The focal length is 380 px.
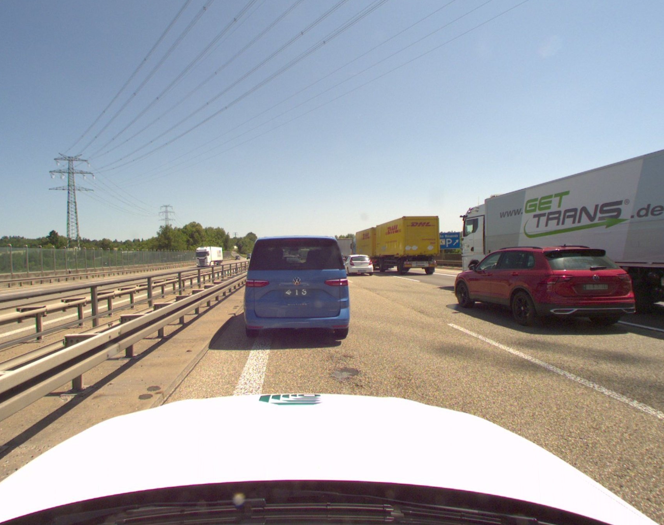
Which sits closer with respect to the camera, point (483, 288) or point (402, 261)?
point (483, 288)

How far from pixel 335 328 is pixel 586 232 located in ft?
27.1

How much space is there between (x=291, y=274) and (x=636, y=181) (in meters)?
8.50

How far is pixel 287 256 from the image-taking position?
20.8 ft

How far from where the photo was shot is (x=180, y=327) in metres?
7.32

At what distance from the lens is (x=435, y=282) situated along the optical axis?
2013 cm

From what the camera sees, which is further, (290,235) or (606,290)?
(606,290)

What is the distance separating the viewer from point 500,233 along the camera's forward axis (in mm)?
14989

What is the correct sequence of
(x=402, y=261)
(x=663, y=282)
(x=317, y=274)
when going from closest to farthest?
(x=317, y=274) < (x=663, y=282) < (x=402, y=261)

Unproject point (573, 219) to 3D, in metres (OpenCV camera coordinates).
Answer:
(6.55, -1.18, 11.33)

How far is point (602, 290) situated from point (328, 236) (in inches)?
203

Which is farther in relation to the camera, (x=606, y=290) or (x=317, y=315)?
(x=606, y=290)

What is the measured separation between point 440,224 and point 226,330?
72.9 ft

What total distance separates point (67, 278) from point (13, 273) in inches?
235

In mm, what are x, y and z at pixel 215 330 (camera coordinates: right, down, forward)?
(-2261, 1290, 7049)

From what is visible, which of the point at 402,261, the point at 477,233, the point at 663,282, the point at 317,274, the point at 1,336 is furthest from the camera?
the point at 402,261

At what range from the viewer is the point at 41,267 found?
33.0 metres

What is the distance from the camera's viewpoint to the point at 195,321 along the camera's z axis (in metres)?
8.00

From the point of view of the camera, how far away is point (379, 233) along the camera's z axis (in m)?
33.2

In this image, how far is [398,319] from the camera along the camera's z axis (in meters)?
9.04

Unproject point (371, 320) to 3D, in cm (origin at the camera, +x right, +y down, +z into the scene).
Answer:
(82, 129, 880)

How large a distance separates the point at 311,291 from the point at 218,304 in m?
5.50

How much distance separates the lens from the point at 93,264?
42.7 metres
